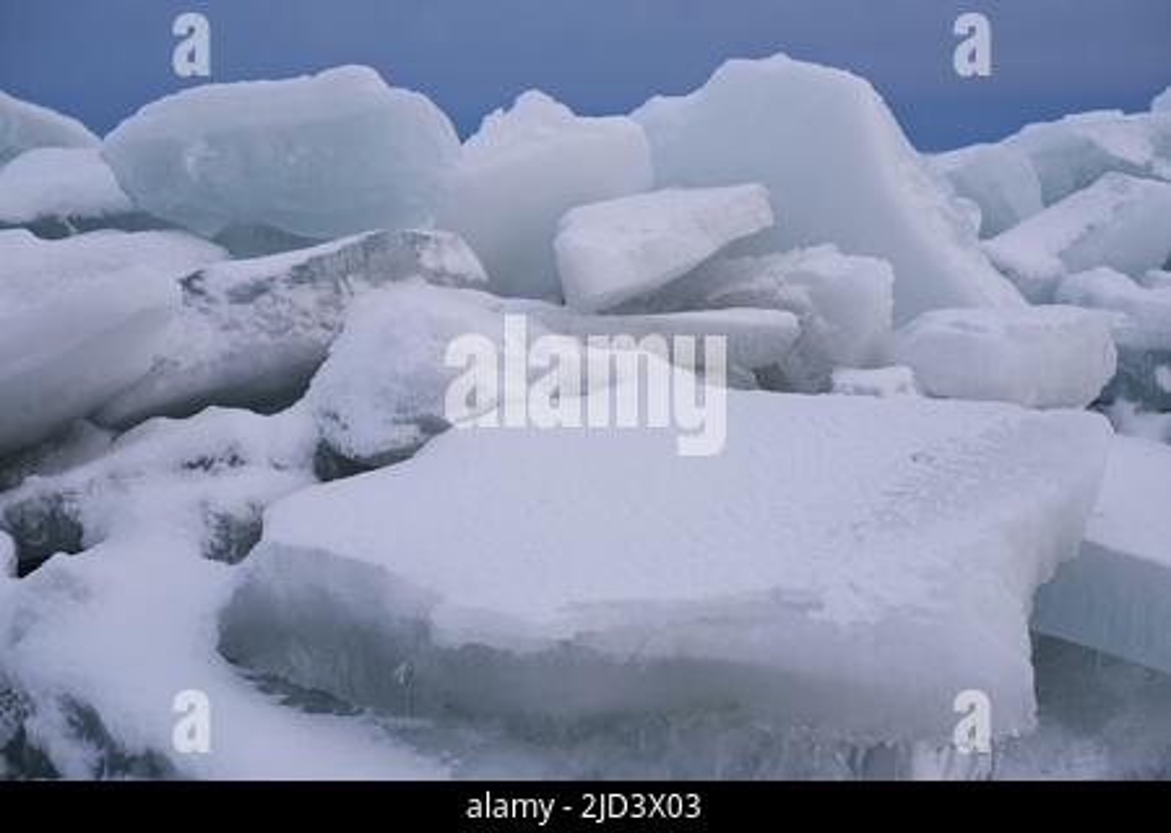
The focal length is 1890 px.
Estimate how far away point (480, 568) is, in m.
2.952
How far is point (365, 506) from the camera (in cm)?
316.2
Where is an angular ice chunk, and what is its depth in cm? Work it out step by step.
Pixel: (698, 589)
Edges: (230, 605), (1081, 534)
Apparent size = √((1081 − 230)² + (605 − 534)²) = 854 px
Actual size ≈ 135.0 cm
Depth = focal length × actual size ÷ apparent size = 1890 × 135.0 ÷ 854 = 298.8 cm
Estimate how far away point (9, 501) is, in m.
3.522
